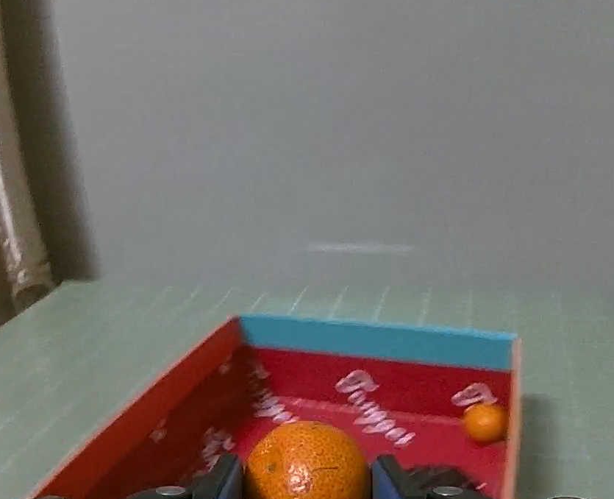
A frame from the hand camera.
(1) Estimate the camera's range to the small orange fruit at (484, 421).
Solution: 278 mm
(2) Checking: how far is point (65, 143) from my camera right now?
Solution: 668 mm
(3) Tell me the distance from the viewpoint to the orange mandarin at (307, 480).
Solution: 127 mm
(4) Need to know if point (119, 150) is further from the camera than the red box at (133, 423). Return a boolean.
Solution: true
(5) Along the optical axis, what's the offset from point (6, 392) to point (294, 266)?
Solution: 221 mm
